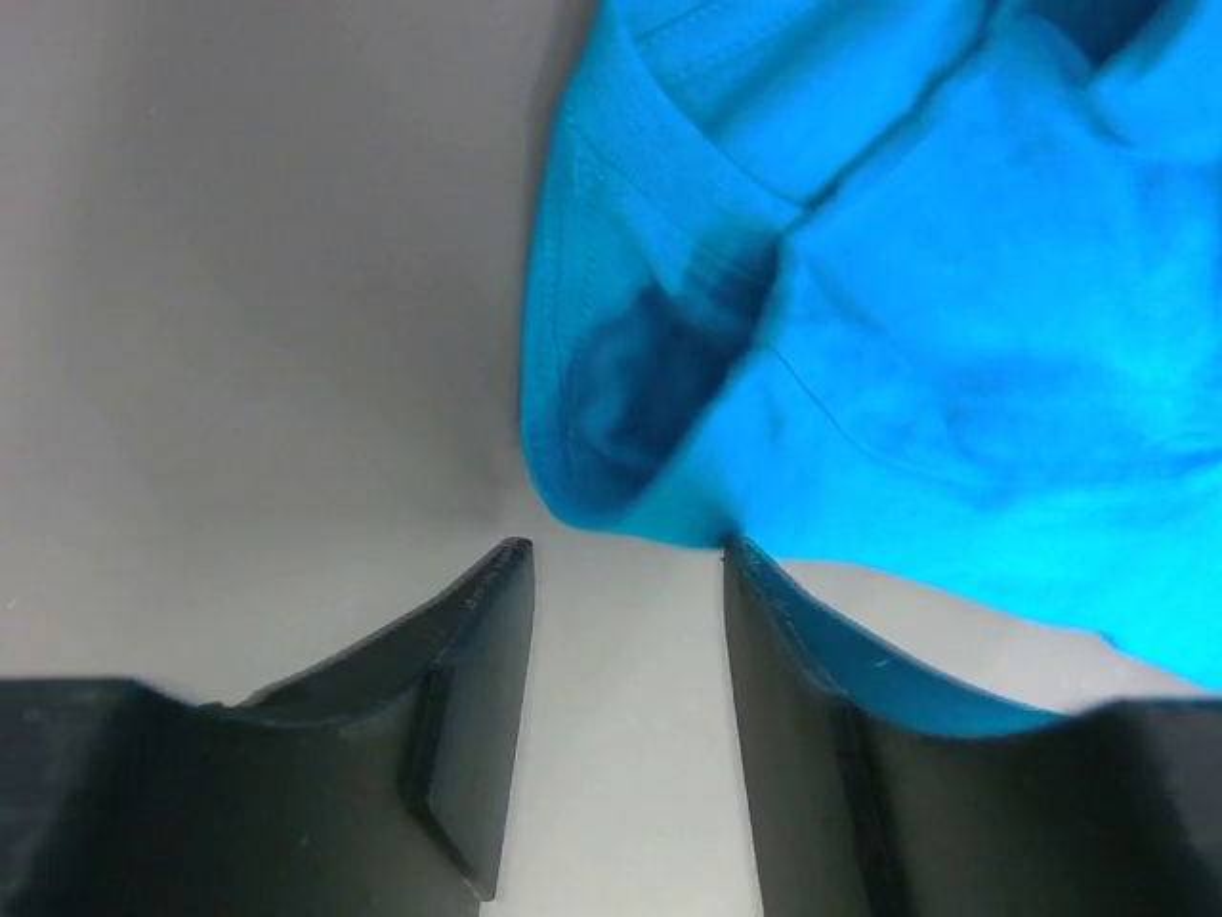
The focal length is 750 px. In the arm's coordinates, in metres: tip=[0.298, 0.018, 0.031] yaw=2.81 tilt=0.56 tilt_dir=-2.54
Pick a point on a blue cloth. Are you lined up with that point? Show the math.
Blue cloth: pixel (875, 281)
Going straight down, the gripper lands at: (620, 548)
Error right in the image ≈ 0.054 m
Error up in the image ≈ 0.050 m
Image right, in the arm's axes = (cos(yaw), sin(yaw)) = (cos(2.81), sin(2.81)) = (-0.946, 0.326)
Image up, in the arm's axes = (-sin(yaw), cos(yaw)) = (-0.326, -0.946)
Move = error right × image right + error up × image up = 0.054 × (-0.946, 0.326) + 0.050 × (-0.326, -0.946) = (-0.067, -0.030) m
Goal = tip + move = (0.298, 0.018) + (-0.067, -0.030) = (0.231, -0.012) m
Distance to move = √((-0.067)² + (-0.030)²) = 0.073 m
Lined up (within 0.02 m)? 0.073 ≥ 0.02, so no
